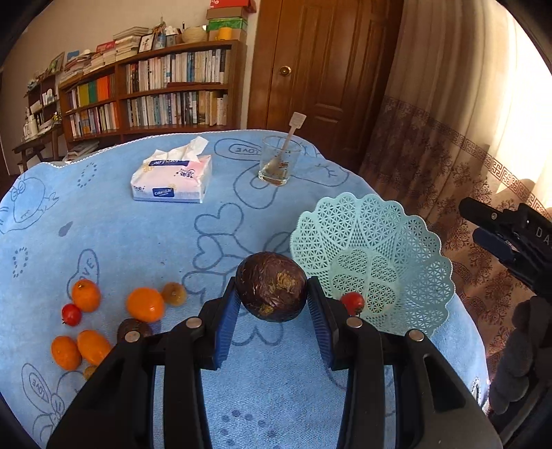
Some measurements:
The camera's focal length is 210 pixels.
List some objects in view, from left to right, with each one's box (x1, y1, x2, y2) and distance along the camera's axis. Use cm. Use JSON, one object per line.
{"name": "wooden bookshelf", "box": [58, 40, 246, 148], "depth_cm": 97.9}
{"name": "orange fruit", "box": [126, 287, 165, 323], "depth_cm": 16.9}
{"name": "tissue pack", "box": [131, 137, 212, 203], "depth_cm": 29.1}
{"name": "small brown fruit", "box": [161, 282, 187, 306], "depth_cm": 19.1}
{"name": "clear drinking glass", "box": [258, 136, 302, 186], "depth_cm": 36.2}
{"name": "light blue plastic basket", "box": [290, 192, 454, 336], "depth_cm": 28.8}
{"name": "red cherry tomato", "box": [340, 292, 365, 316], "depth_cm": 20.7}

